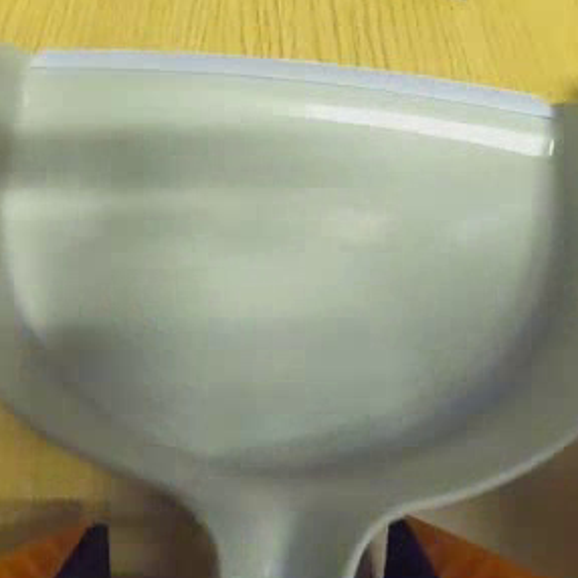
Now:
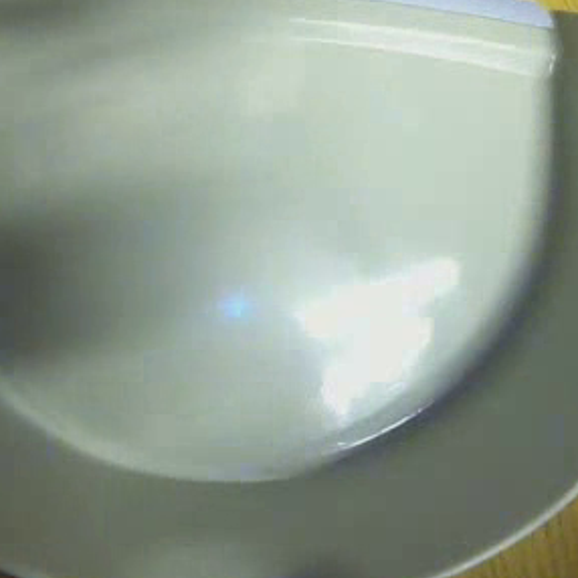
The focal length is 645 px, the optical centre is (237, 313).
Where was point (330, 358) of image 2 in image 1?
[201, 396]
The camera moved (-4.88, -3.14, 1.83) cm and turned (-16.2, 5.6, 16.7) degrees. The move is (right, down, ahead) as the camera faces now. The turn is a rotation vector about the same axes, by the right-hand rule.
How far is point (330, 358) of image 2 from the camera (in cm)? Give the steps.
Match in image 1: (201, 396)
Lens distortion: too large to triangulate
Depth by eye ≈ 15.6 cm
